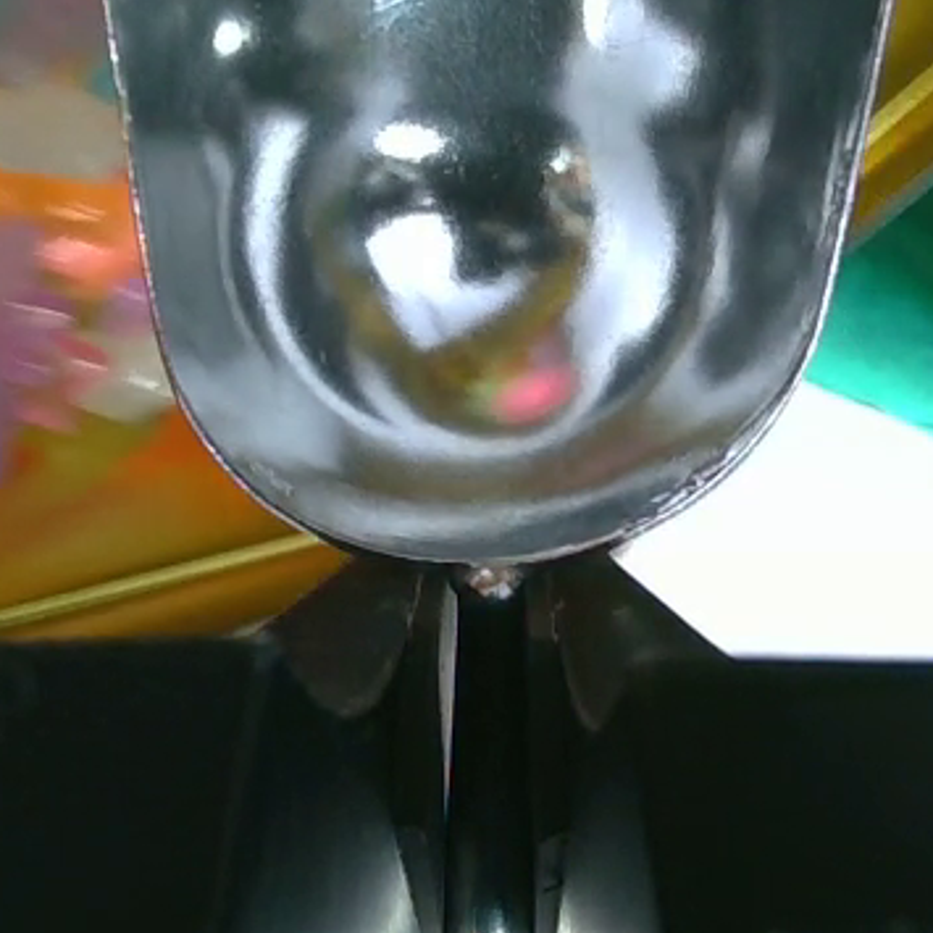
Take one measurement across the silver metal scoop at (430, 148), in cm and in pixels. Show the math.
True span ≈ 6.0 cm
Edges: (132, 148), (860, 148)
Apparent span = 860 - 132 = 728 px
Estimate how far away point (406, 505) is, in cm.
9.1
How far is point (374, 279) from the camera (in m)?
0.084
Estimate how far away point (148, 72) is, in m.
0.081
